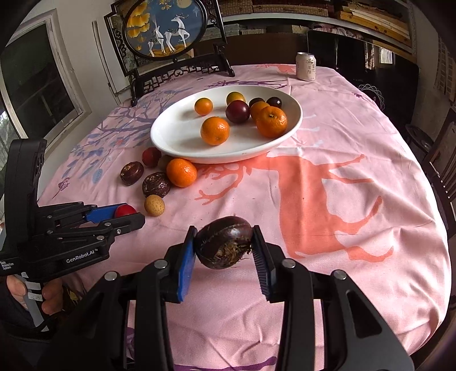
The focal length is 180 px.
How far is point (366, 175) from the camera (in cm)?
17.3
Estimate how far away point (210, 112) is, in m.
0.318
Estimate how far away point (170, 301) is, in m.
0.063
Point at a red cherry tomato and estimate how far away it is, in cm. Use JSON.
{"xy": [124, 210], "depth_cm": 17.4}
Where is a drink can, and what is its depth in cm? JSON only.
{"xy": [306, 62], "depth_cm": 38.1}
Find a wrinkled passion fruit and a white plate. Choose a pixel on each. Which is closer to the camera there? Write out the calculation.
Wrinkled passion fruit: at (222, 242), depth ≈ 9.9 cm
White plate: at (174, 131), depth ≈ 29.7 cm
Comparison: 9.9 < 29.7
Closer: wrinkled passion fruit
